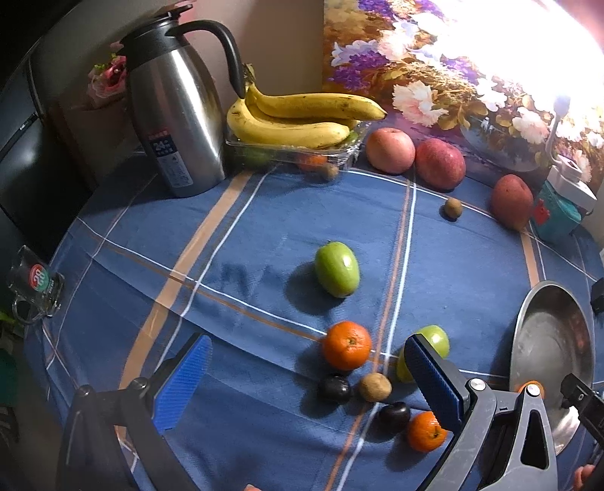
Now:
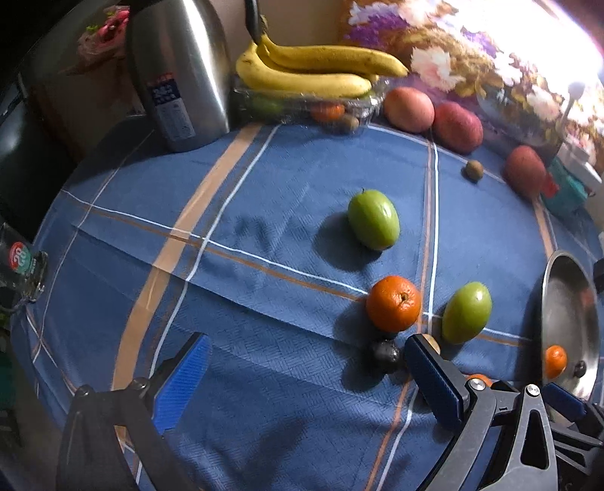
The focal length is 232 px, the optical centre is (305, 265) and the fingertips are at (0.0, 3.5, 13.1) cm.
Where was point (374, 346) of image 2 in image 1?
[326, 381]
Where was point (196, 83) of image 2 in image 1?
[191, 137]
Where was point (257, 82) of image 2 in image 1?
[244, 134]
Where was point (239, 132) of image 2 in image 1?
[231, 180]
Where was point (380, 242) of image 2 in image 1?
[340, 290]
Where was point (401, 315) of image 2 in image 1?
[347, 357]
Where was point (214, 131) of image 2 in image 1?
[210, 179]
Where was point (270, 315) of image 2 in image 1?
[245, 349]
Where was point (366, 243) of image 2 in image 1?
[329, 290]
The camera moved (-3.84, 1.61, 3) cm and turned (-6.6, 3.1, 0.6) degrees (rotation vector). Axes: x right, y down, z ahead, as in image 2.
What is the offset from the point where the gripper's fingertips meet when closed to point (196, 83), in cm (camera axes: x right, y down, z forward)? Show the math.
Same point in image 1: (191, 137)
Lens distortion: too large to triangulate
Depth ≈ 17.3 cm
Right of the camera ≈ -11.9 cm
Down from the camera ≈ -19.8 cm
From the fingertips = (right, down, depth) − fingertips = (-11.9, -19.8, 17.3) − (0.0, 3.5, 13.1) = (-11.9, -23.3, 4.2) cm
Between the fingers? no
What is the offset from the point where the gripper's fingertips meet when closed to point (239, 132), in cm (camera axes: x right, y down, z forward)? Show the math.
Same point in image 1: (231, 180)
Lens distortion: too large to triangulate
Depth ≈ 25.2 cm
Right of the camera ≈ -8.5 cm
Down from the camera ≈ -17.0 cm
From the fingertips = (right, down, depth) − fingertips = (-8.5, -17.0, 25.2) − (0.0, 3.5, 13.1) = (-8.5, -20.5, 12.1) cm
Between the fingers? no
